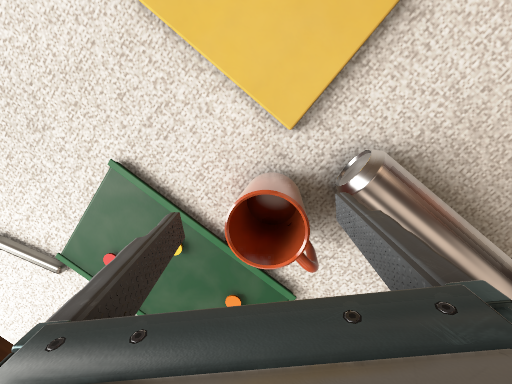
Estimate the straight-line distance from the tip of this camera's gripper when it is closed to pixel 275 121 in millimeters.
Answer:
135

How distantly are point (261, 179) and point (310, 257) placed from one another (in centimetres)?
9.8

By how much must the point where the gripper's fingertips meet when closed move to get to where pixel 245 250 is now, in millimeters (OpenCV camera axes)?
(-12, 37, 33)

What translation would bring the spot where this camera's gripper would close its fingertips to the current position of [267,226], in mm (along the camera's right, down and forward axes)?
(13, 23, 105)

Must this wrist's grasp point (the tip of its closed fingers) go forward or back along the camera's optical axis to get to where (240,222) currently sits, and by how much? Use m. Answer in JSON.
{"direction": "forward", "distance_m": 0.061}

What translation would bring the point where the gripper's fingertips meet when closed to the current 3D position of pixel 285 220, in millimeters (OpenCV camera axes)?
(36, 16, 107)

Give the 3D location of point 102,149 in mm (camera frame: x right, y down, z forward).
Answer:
(-202, -56, 325)

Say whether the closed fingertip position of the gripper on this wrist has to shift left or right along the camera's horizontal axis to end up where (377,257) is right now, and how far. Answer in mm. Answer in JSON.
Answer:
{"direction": "right", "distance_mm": 63}

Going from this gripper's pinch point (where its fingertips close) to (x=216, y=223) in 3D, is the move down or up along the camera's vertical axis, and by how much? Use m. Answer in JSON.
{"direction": "down", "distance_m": 0.022}

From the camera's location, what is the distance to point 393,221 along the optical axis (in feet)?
0.45

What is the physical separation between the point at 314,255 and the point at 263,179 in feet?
0.32

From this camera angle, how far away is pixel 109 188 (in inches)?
12.88

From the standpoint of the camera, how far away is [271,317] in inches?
2.71

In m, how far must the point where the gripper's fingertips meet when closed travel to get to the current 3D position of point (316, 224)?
0.14

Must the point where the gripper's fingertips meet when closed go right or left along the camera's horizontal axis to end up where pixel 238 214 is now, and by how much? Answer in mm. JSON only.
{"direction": "left", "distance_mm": 20}

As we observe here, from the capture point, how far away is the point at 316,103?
0.922 ft

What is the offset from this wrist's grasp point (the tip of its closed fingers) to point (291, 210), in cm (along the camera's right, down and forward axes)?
(4.3, 0.3, 10.3)

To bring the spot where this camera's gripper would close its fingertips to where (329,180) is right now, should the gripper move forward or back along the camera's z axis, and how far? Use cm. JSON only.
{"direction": "forward", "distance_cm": 9.4}

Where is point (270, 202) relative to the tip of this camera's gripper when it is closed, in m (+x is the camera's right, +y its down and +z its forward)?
(0.017, -0.007, 0.103)

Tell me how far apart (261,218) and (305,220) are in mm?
112
